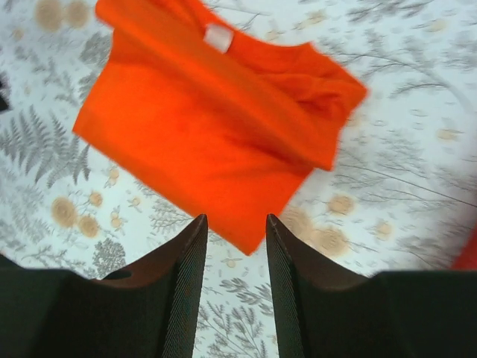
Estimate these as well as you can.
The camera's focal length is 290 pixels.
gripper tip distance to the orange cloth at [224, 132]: 138 millimetres
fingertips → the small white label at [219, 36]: 210 millimetres
